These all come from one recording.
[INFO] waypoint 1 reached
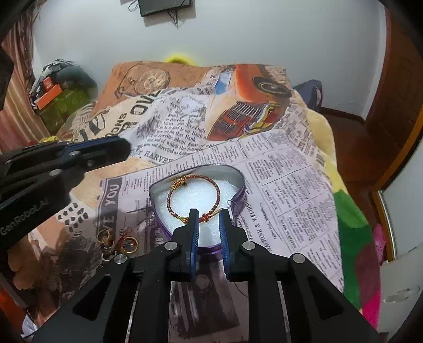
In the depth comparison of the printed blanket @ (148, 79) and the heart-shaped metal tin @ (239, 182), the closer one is the heart-shaped metal tin.
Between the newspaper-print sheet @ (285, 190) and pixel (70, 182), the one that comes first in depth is pixel (70, 182).
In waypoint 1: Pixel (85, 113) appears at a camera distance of 31.1 inches.
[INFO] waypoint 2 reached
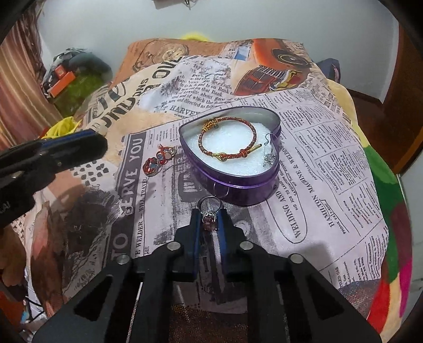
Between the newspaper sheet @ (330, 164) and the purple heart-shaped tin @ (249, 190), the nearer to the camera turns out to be the purple heart-shaped tin.
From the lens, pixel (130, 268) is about 2.4 inches away.
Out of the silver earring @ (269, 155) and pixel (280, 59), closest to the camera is the silver earring @ (269, 155).
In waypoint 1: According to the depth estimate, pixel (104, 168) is 9.0 inches from the camera.
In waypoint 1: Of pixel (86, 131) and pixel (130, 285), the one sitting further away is pixel (86, 131).
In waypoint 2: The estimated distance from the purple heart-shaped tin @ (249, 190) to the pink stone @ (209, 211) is 1.4 inches.
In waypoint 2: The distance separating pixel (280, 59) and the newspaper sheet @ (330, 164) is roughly 19.0 inches.
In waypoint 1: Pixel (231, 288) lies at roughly 4.4 inches from the camera.
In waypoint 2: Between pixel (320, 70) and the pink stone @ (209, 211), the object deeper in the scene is pixel (320, 70).
